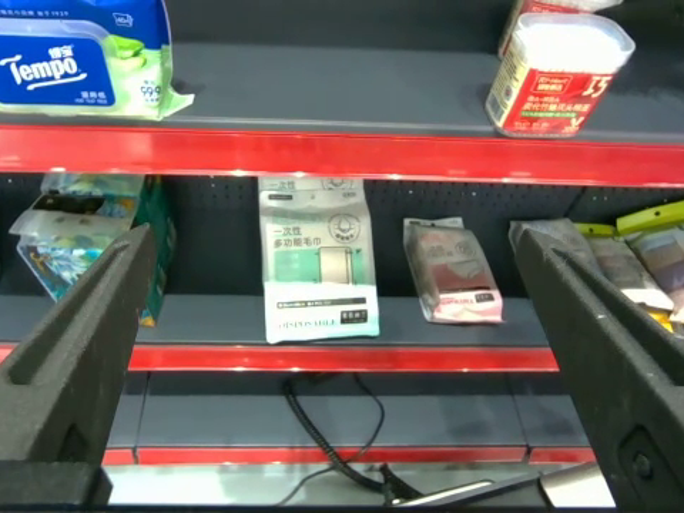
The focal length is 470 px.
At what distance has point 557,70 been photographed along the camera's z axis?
1.243 ft

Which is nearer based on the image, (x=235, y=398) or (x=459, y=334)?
(x=459, y=334)

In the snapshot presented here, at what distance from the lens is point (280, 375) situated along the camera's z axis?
3.511ft

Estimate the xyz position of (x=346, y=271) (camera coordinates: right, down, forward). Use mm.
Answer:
(6, 24, 723)

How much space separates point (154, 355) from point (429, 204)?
54.4 centimetres

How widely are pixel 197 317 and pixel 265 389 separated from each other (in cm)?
39.5

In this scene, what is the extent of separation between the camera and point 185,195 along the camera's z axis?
0.81 metres

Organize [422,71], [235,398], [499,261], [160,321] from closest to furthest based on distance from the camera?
[422,71] < [160,321] < [499,261] < [235,398]

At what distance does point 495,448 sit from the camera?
1.07m

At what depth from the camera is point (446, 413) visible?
3.586 ft

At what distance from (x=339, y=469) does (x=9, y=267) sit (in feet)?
2.50

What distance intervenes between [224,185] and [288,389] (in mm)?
502

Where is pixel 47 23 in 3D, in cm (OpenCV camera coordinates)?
(-20.7, -16.4, 30.9)

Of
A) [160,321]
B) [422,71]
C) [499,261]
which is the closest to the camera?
[422,71]

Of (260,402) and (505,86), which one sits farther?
(260,402)

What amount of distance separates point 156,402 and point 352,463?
18.37 inches

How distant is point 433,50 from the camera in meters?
0.51

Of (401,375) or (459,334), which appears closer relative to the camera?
(459,334)

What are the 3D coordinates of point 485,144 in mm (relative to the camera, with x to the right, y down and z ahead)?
(124, -97, 417)

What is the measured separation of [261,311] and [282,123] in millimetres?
412

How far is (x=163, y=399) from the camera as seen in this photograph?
101.3 centimetres

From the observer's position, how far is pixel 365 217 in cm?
74.8

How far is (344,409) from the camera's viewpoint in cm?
106.4
